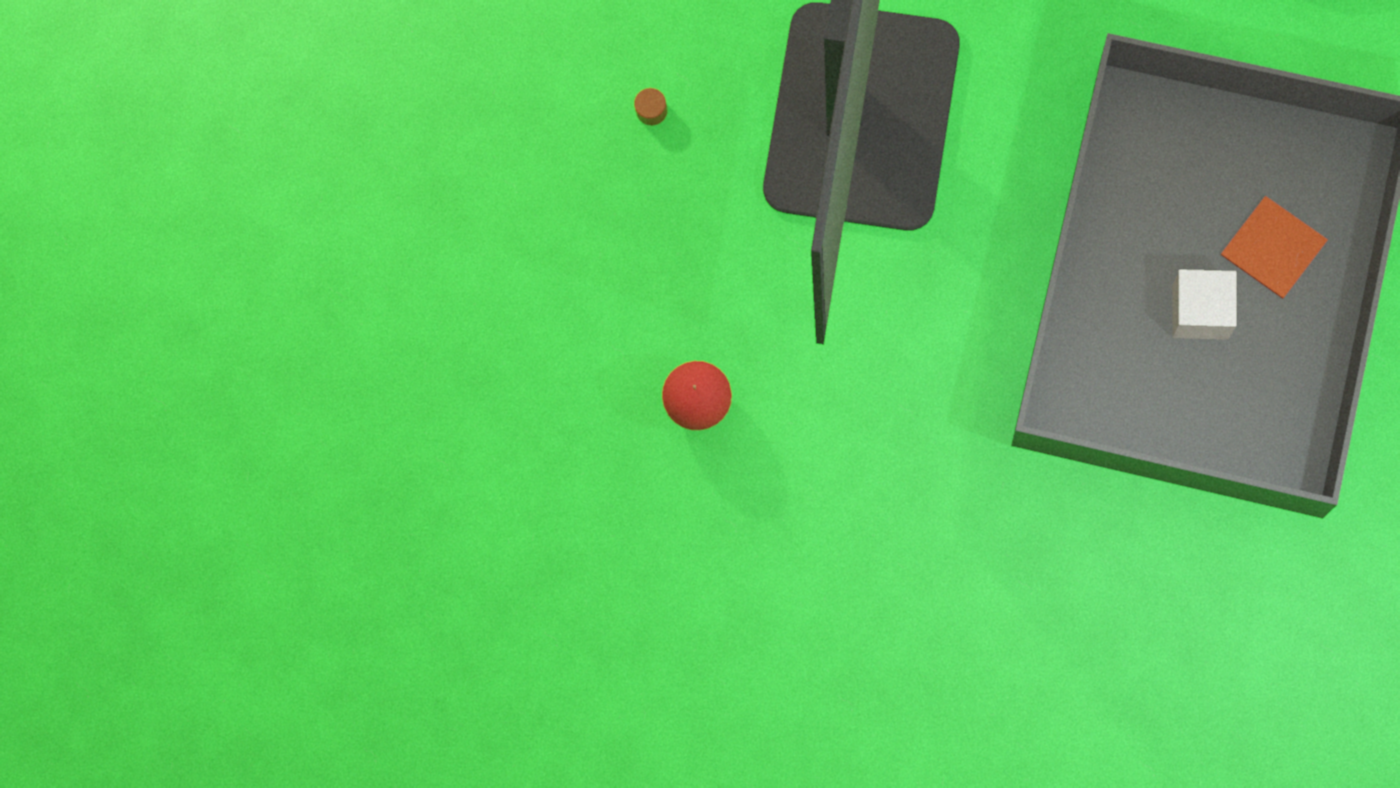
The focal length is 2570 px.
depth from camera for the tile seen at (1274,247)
Around 2.47m.
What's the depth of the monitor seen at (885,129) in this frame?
Around 2.52m.
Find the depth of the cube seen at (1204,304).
Around 2.41m.
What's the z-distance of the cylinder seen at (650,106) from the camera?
Around 2.52m.
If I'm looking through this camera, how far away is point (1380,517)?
Around 2.42m.
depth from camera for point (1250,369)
Around 2.45m.
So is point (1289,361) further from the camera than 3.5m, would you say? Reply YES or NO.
NO.
